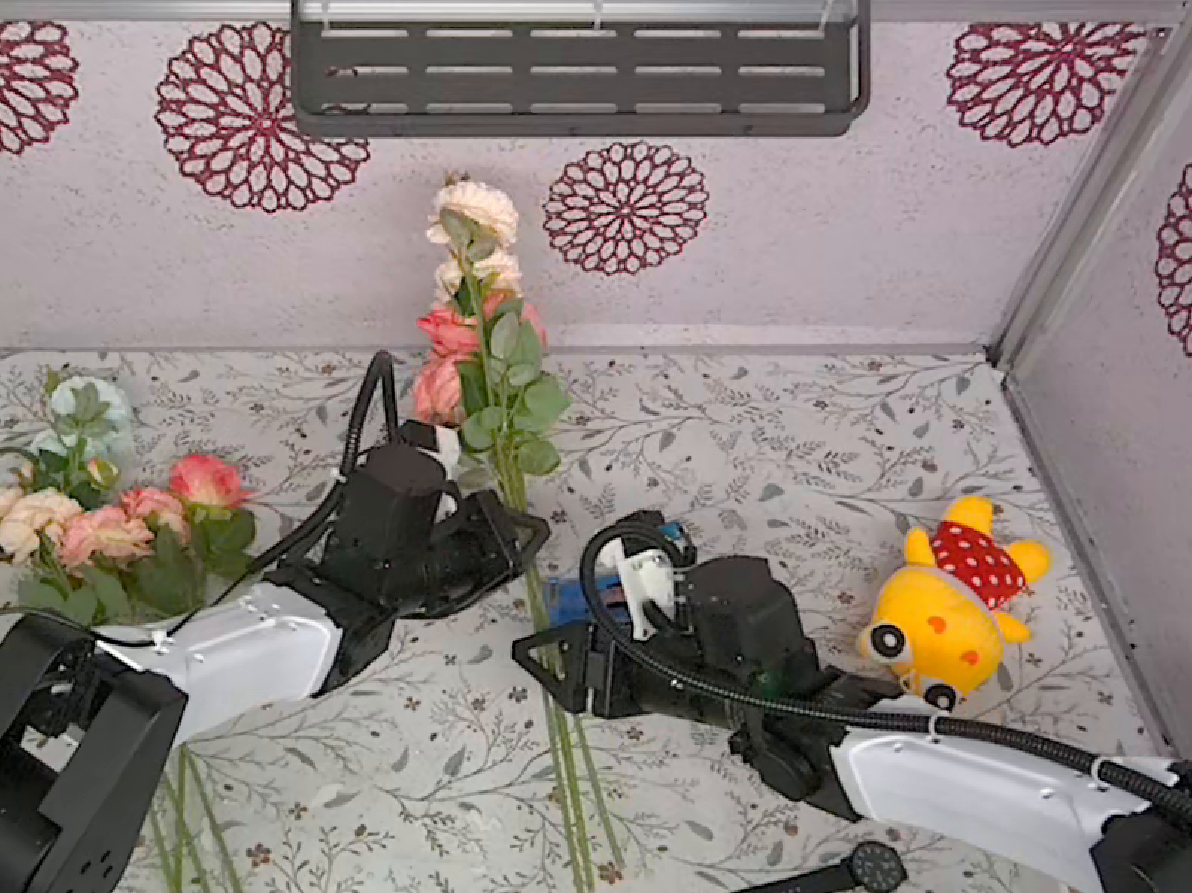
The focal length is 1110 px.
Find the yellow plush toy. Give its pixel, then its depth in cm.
(942, 622), 93.3 cm
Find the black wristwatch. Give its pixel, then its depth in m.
(876, 866), 0.873 m
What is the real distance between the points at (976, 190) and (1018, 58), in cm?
14.2
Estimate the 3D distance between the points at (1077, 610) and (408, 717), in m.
0.627
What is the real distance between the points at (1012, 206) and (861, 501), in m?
0.348
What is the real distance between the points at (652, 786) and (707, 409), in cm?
44.3
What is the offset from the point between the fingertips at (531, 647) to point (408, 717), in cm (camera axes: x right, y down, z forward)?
-9.9, 7.7, 9.5
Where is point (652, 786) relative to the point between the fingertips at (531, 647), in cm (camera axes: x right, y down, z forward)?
10.5, 12.4, 5.2
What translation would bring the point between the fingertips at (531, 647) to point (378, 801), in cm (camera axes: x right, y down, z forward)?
-12.3, 13.5, 4.8
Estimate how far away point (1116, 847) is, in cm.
46.4
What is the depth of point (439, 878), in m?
0.873
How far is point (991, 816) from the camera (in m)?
0.552
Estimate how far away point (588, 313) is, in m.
1.254
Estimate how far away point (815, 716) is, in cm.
67.1
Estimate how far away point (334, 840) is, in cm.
89.4
